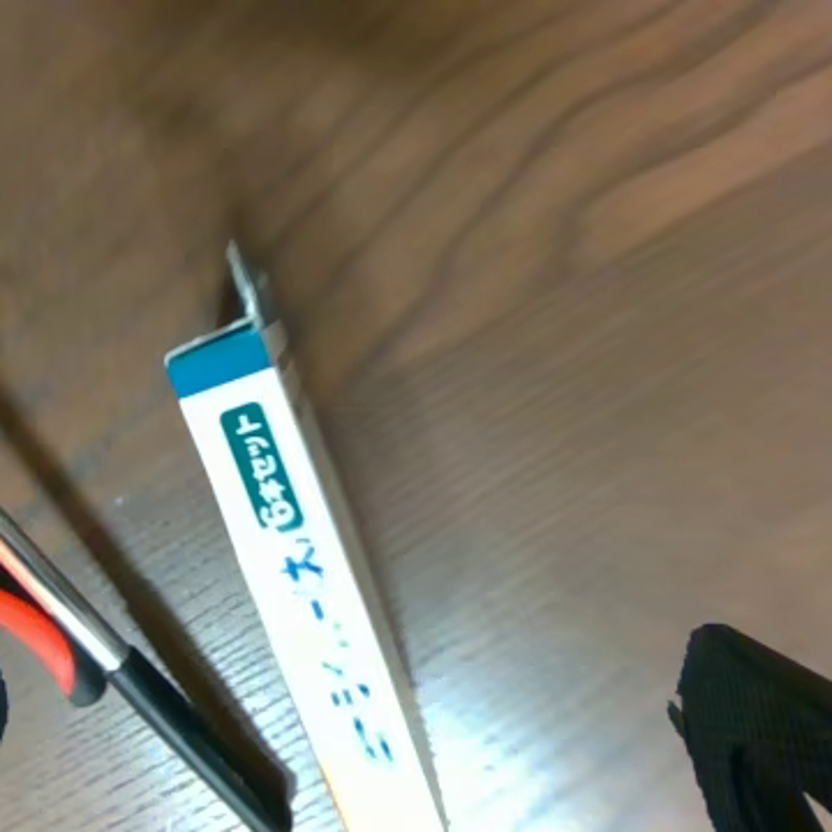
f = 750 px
Out of the box located at (299, 581) and the hammer located at (35, 581), the TCP is closer to the box.
